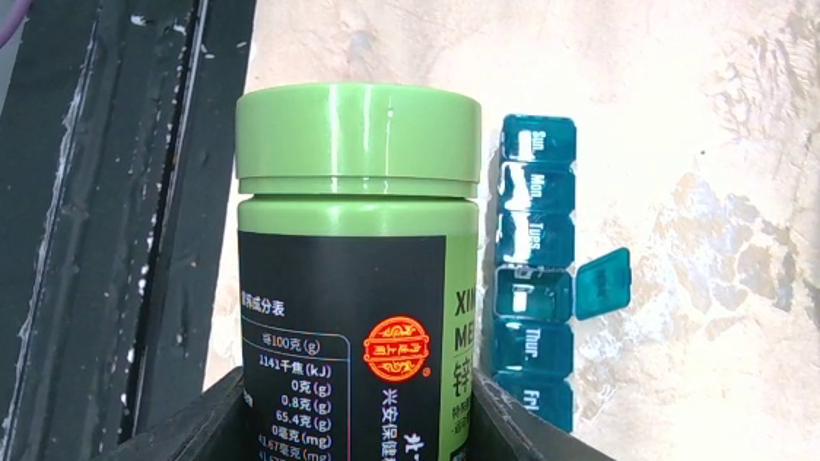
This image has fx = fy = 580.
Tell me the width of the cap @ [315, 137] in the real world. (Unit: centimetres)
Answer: 1.7 centimetres.
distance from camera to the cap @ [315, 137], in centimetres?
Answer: 9.5 centimetres.
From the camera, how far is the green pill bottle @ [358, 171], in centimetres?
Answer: 9.5 centimetres.
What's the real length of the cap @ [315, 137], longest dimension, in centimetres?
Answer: 4.5 centimetres.
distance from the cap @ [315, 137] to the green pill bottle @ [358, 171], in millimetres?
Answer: 9 millimetres.
